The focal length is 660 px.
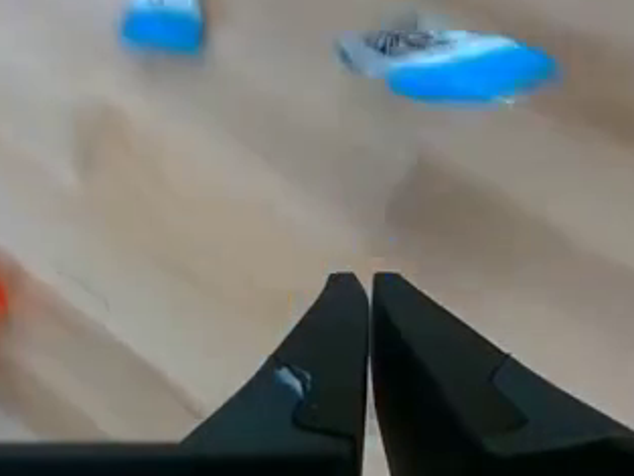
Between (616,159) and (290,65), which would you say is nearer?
(616,159)

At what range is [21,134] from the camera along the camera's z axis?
288 mm

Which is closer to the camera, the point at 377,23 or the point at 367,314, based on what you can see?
the point at 367,314

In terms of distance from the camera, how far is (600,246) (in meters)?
0.20

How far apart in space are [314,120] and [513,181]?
7.1 centimetres

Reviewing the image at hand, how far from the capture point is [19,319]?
1.009 ft

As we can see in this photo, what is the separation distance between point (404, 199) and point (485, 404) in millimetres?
163

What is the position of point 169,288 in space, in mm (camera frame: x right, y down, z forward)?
(-60, 20, 271)

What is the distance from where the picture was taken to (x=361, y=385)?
0.07 m

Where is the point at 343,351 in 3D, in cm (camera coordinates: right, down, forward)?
(0.3, 1.3, 7.7)

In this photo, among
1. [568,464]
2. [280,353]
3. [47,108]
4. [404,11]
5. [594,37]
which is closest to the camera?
[568,464]

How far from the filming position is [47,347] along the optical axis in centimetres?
30.3

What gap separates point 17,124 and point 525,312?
22.5cm

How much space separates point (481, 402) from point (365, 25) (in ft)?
0.58

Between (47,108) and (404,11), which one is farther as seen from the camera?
(47,108)

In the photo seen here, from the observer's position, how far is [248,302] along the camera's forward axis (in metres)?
0.26

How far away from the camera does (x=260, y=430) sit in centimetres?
6.0

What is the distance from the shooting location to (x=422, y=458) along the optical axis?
0.257 feet

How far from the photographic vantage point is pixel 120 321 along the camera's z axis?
0.28 metres

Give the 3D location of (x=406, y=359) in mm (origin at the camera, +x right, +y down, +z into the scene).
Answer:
(11, 15, 82)

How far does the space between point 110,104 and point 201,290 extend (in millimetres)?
84

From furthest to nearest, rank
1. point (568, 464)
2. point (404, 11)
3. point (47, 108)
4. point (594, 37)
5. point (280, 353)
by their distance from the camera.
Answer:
point (47, 108)
point (404, 11)
point (594, 37)
point (280, 353)
point (568, 464)
